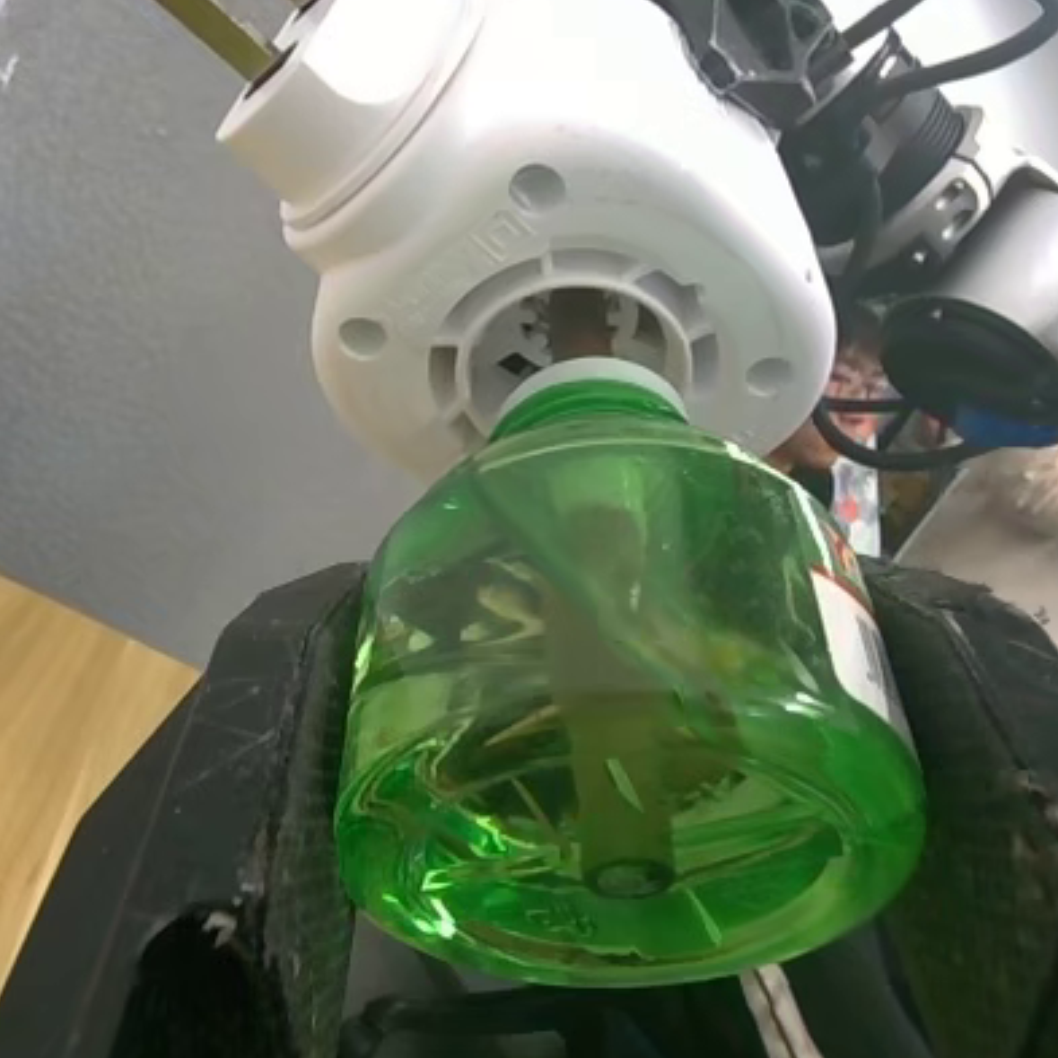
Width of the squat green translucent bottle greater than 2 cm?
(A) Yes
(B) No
A
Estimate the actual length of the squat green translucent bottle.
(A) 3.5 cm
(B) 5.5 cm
B
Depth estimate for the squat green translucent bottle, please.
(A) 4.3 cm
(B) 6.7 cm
B
